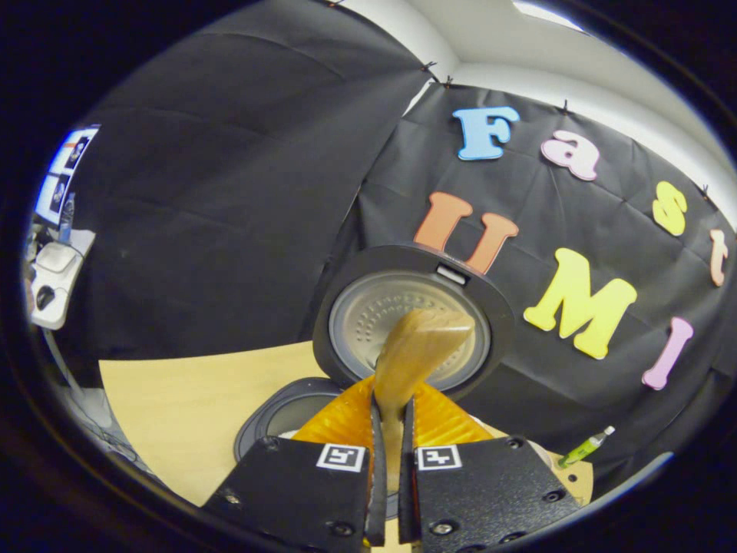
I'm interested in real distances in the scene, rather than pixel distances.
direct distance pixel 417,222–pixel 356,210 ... 23.4 cm
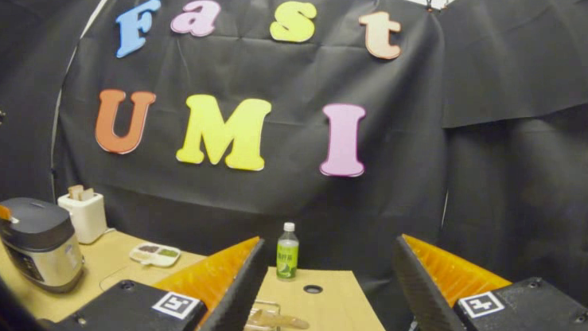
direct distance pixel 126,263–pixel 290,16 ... 125.9 cm
